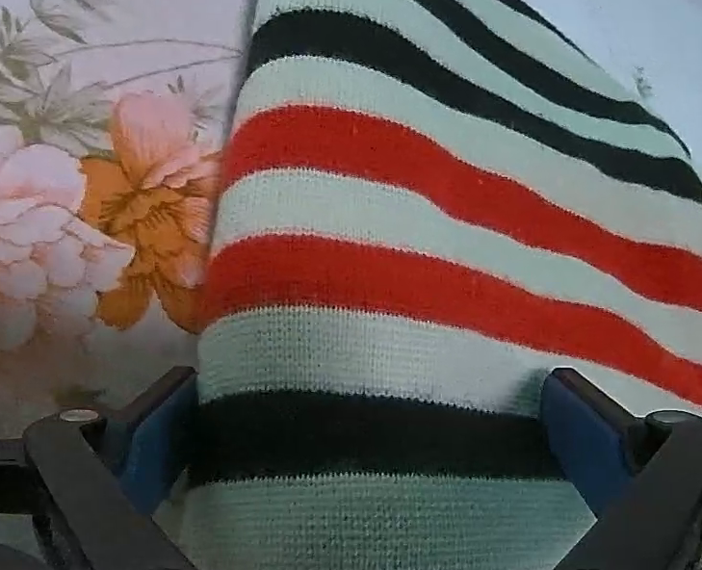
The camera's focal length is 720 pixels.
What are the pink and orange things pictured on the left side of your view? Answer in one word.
Flowers
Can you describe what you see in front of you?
I see a striped knit fabric item in pale green, red and a very dark color, lying on a light surface with a floral pattern. Pink and orange flowers show on the left. My two gripper jaws reach in from the bottom corners, on either side of the striped item.
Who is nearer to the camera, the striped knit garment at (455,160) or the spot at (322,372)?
The spot at (322,372)
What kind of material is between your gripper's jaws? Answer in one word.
Fabric
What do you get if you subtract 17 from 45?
Subtracting 17 from 45 gives 28.
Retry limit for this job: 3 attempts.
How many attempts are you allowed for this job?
3 attempts
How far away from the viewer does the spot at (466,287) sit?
15.6 centimetres
